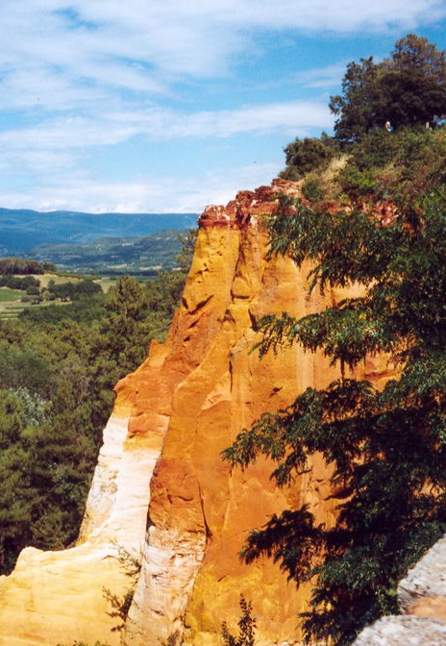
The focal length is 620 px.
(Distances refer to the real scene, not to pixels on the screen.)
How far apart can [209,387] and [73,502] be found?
18886 millimetres

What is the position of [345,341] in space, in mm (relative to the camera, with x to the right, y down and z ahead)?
(1439, 223, 7274)

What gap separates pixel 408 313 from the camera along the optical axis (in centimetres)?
724

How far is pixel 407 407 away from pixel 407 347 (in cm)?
75

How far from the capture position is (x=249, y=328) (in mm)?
11404

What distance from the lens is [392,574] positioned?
6.71m

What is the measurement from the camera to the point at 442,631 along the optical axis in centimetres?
236

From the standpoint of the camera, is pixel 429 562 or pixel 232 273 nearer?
pixel 429 562

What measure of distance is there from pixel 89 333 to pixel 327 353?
152ft

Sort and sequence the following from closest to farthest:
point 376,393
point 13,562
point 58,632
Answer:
point 376,393
point 58,632
point 13,562

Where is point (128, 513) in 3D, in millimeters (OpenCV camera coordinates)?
(-2597, 5235, 16707)

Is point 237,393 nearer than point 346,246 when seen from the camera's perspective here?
No

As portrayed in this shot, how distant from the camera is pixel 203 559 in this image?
1079cm

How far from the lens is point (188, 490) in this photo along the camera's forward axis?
11.1 m

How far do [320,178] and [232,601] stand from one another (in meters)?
16.3

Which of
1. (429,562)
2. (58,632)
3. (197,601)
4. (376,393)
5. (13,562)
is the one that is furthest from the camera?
(13,562)

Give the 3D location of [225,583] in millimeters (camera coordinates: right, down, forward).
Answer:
(40, 4303, 10060)

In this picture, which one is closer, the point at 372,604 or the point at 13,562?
the point at 372,604

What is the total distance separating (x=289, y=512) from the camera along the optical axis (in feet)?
31.5

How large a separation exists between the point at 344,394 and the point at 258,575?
3.79 metres

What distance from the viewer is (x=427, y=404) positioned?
287 inches

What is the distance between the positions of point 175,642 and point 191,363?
7.08 meters

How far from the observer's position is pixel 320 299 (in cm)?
1196
